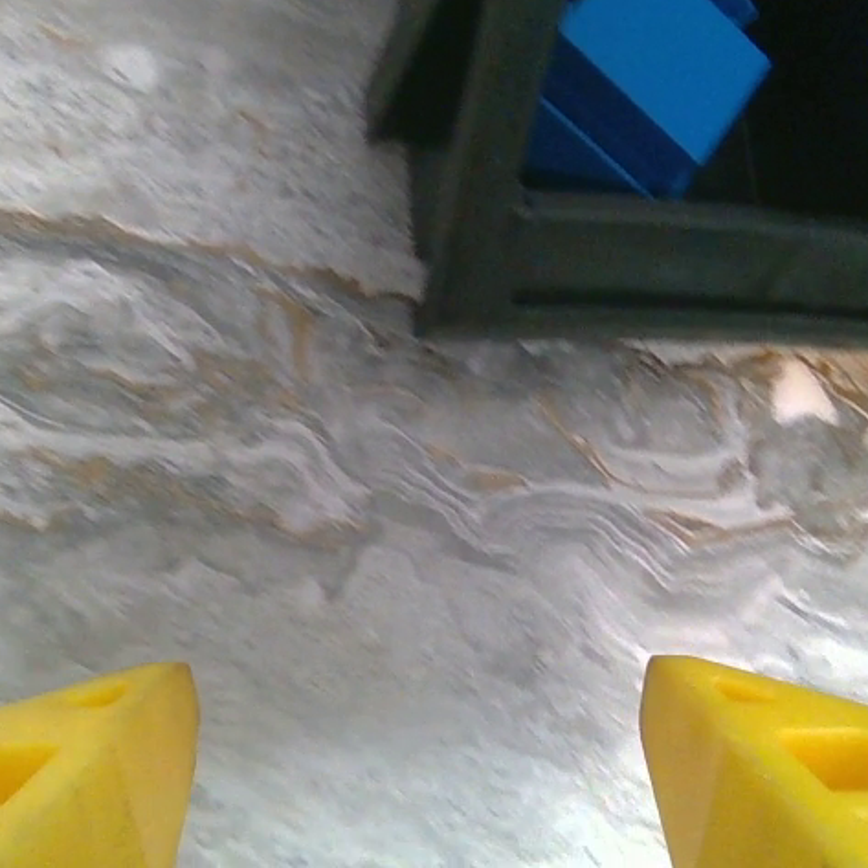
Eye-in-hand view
Prompt: Tool tip moves 5.1 centimetres along its heading. Still short of the blue lego at pixel (656, 74) afterwards?
(A) No
(B) Yes
Response: B

Prompt: Please report the left/right offset of the blue lego at pixel (656, 74) from the gripper.
(A) right 4.7 centimetres
(B) left 4.7 centimetres
Response: A

Prompt: Left or right of the gripper: the black bin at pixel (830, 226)?
(A) left
(B) right
Response: B

